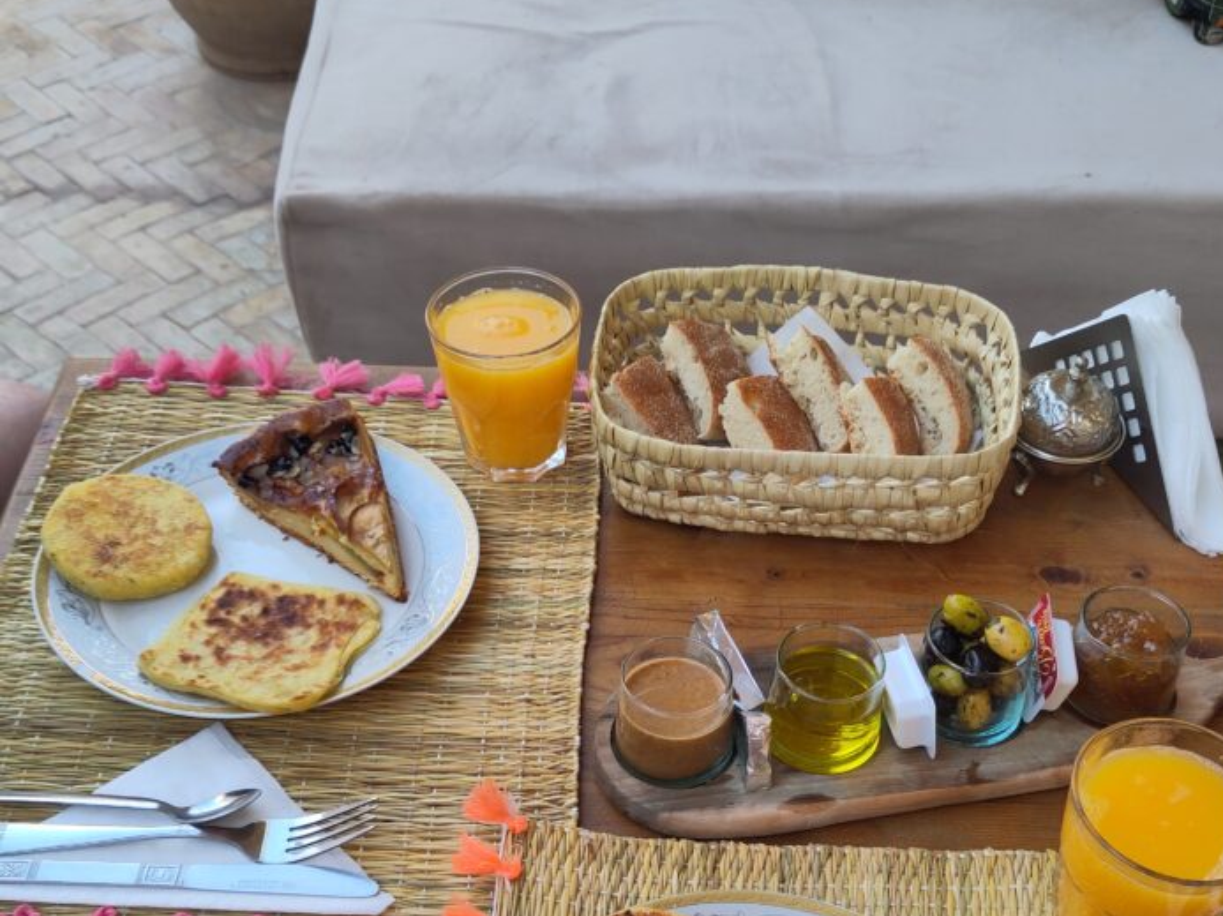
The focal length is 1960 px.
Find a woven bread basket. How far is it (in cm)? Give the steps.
Position in the image: (805, 473)
Endpoints: (595, 390), (1013, 426)
Size in pixels = √((1013 - 595)² + (426 - 390)²) = 420 px
Actual size ≈ 24.3 cm
Depth = focal length · actual size / size in pixels = 1960 · 24.3 / 420 = 113.4 cm
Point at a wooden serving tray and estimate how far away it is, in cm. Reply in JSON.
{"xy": [952, 761], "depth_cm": 103.5}
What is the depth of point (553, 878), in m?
0.970
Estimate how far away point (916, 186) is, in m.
1.564
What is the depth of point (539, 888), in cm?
96.5
